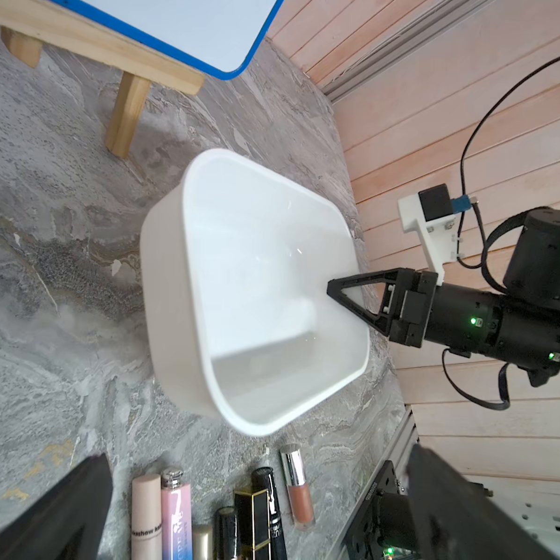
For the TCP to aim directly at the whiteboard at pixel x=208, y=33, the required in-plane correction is 3.2 centimetres to the left and 13.3 centimetres up.
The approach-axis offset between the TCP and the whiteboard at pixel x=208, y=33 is 18.9 centimetres.
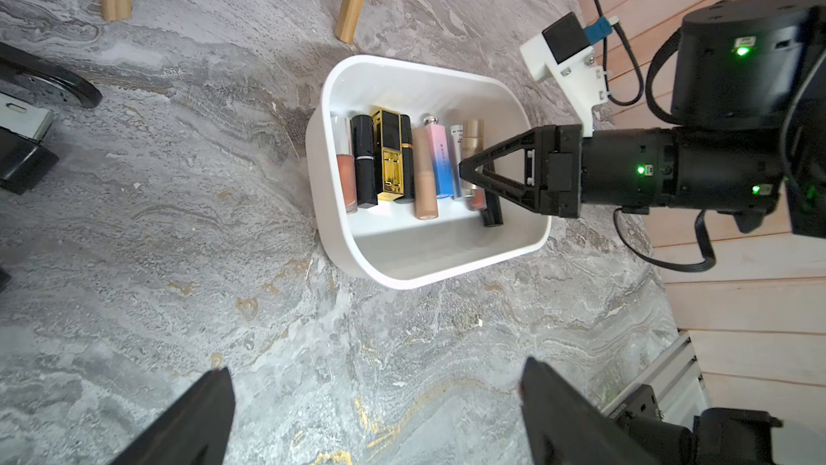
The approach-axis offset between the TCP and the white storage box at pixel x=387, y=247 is 18.4 centimetres.
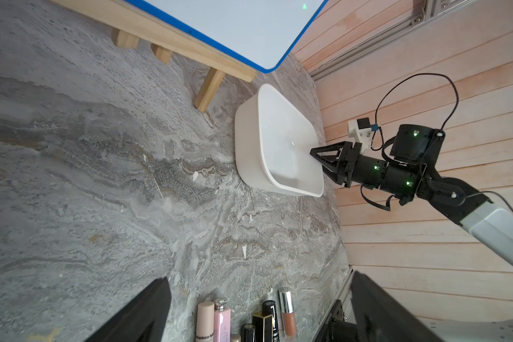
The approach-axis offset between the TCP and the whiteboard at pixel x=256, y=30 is 17.0 centimetres.
